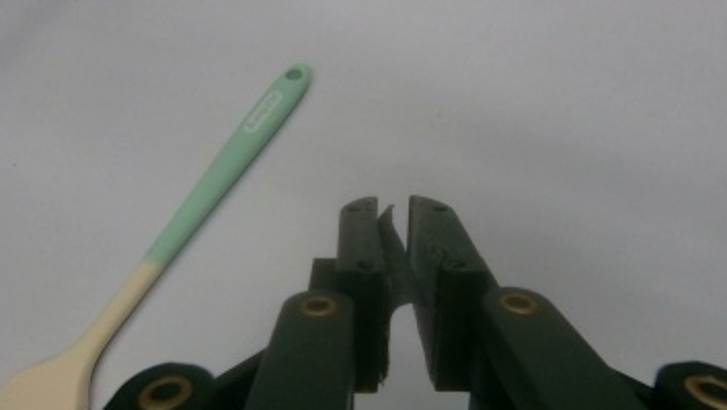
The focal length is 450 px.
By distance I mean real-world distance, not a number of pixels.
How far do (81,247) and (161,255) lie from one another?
0.128 ft

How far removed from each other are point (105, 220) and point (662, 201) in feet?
0.75

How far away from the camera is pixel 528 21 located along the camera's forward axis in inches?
8.97

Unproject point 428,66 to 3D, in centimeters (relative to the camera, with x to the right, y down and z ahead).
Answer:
(3.1, -6.7, 21.7)

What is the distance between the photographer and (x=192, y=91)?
21.6 cm

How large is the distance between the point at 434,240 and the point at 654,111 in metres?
0.17

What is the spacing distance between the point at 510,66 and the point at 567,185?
2.65 inches

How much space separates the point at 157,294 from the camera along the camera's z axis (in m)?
0.17

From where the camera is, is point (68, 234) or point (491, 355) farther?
point (68, 234)

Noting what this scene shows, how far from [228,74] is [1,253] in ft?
0.41

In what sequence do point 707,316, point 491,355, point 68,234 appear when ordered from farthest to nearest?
point 68,234
point 707,316
point 491,355

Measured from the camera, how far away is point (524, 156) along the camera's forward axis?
0.627ft

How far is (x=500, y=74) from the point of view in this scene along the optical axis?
0.21 m

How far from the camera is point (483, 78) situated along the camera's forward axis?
21.2cm

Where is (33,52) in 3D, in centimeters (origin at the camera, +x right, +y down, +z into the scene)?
(-17.9, -8.3, 23.4)

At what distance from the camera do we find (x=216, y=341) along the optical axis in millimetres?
161

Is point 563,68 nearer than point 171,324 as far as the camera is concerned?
No

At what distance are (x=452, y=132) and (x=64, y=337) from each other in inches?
6.94

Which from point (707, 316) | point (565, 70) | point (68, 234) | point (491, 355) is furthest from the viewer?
point (565, 70)

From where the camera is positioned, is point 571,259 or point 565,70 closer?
point 571,259

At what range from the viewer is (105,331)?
159 mm

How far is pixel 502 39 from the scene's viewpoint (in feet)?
0.73

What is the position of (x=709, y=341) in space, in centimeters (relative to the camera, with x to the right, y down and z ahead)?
(11.8, 4.7, 15.4)
